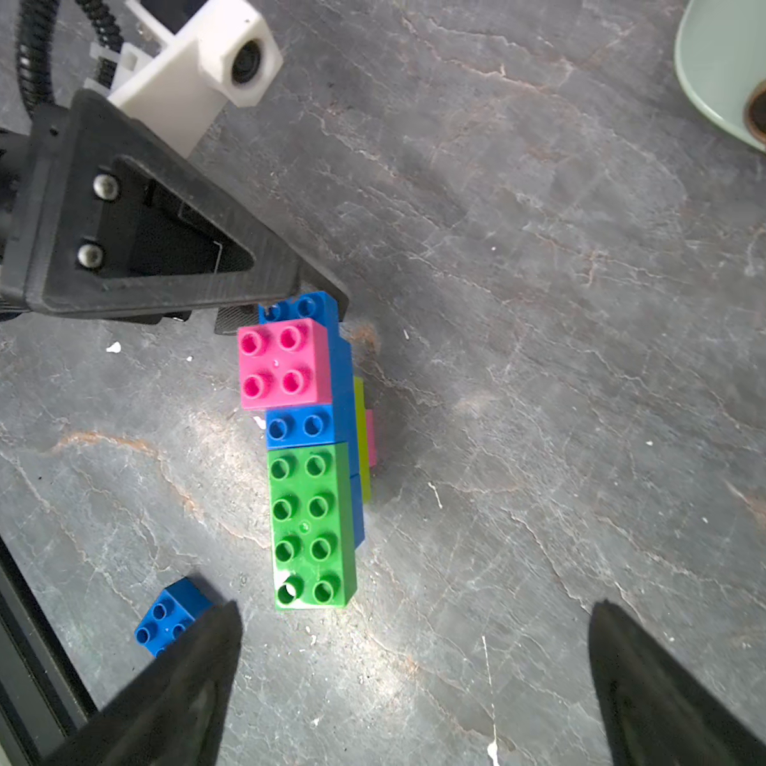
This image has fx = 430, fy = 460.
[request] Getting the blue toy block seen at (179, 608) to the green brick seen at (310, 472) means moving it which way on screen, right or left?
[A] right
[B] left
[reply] [A] right
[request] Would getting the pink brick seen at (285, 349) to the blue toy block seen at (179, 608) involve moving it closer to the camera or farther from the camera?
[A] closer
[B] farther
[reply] [B] farther
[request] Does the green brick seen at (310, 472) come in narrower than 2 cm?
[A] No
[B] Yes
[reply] [A] No
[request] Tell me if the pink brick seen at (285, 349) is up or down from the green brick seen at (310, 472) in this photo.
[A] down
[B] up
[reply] [B] up
